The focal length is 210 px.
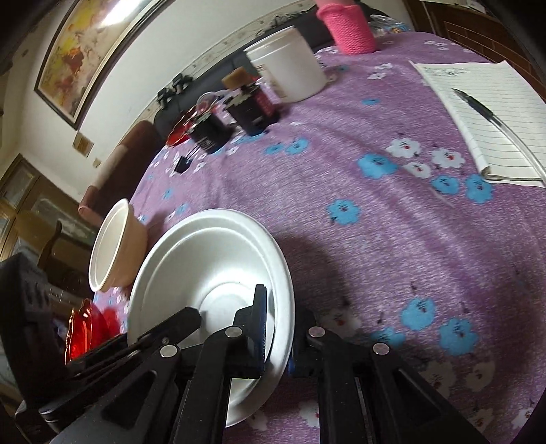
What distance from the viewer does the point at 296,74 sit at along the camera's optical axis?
0.717 ft

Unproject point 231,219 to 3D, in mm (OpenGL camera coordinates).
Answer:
(-22, 10, -121)

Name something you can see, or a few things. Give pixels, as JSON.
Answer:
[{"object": "notebook", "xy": [483, 139]}]

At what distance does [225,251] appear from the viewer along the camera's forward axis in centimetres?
14.0

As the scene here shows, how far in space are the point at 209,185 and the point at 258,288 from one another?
0.602 ft

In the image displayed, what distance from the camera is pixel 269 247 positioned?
0.101 meters

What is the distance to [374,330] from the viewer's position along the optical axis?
0.300 ft

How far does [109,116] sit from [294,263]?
2312 mm

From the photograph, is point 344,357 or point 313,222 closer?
point 344,357

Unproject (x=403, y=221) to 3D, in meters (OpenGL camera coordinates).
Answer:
(0.080, 0.009, -0.108)

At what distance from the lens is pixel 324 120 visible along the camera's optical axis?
19.3cm

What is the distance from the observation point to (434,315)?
7.6 cm

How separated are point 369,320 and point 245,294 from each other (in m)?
0.082

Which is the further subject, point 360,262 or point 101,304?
point 101,304

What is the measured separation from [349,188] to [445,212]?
0.071 metres

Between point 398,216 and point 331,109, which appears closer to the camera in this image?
point 398,216

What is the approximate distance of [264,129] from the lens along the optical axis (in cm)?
25.2

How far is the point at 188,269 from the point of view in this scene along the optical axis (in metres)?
0.150
